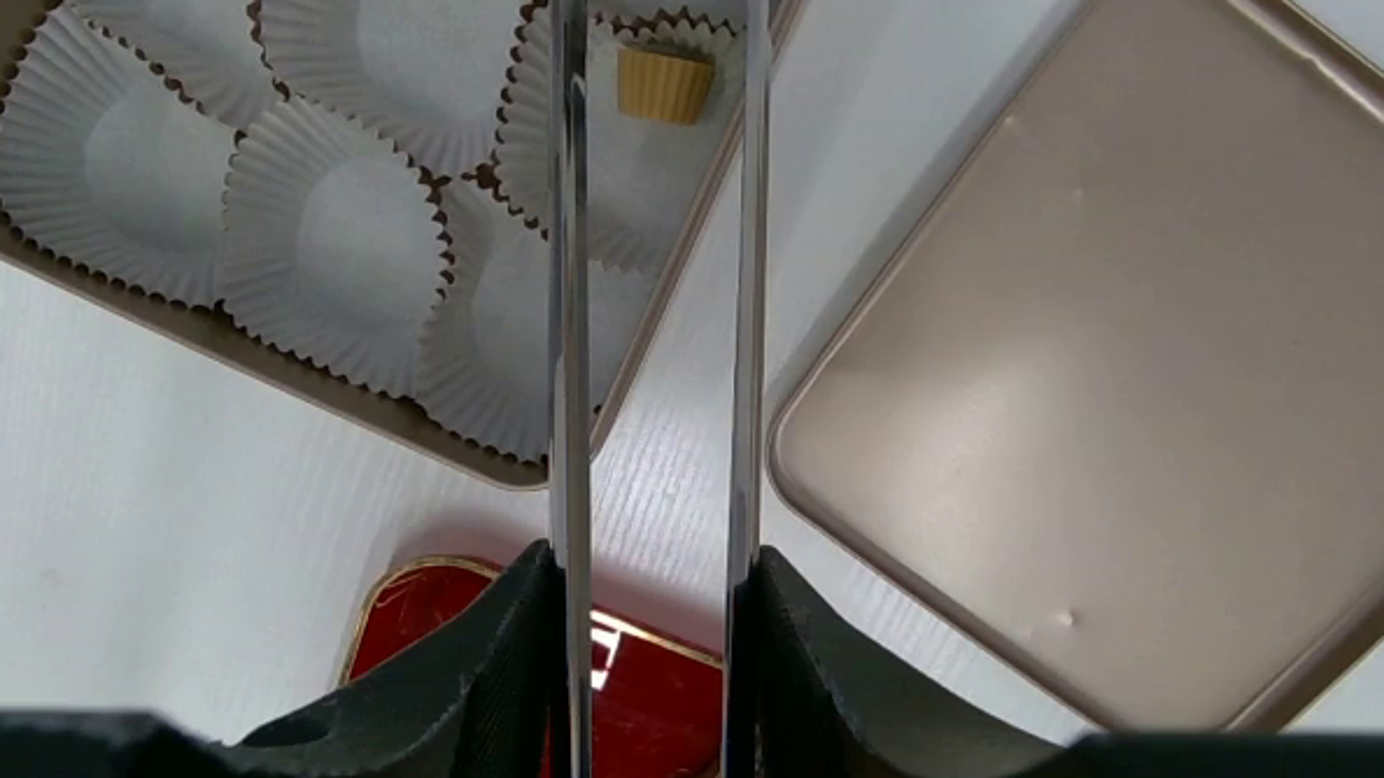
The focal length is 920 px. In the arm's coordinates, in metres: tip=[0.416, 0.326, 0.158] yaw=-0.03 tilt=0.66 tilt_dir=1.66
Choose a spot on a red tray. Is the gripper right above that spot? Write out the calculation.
Red tray: at (658, 688)
Going straight down, the gripper lands at: (703, 417)
Offset right in the picture: about -0.014 m
Offset up in the picture: about -0.091 m
Picture right, in the arm's axes = (cos(yaw), sin(yaw)) = (cos(-0.03), sin(-0.03)) = (1.000, -0.030)
Picture up, in the arm's axes = (-sin(yaw), cos(yaw)) = (0.030, 1.000)
Move = offset right * picture right + offset up * picture up = -0.014 * (1.000, -0.030) + (-0.091) * (0.030, 1.000) = (-0.017, -0.091) m
Goal = tip + move = (0.416, 0.326) + (-0.017, -0.091) = (0.399, 0.235) m
Length of the move = sqrt((-0.017)^2 + (-0.091)^2) = 0.093 m
Lined up (within 0.02 m)? 0.093 >= 0.02, so no
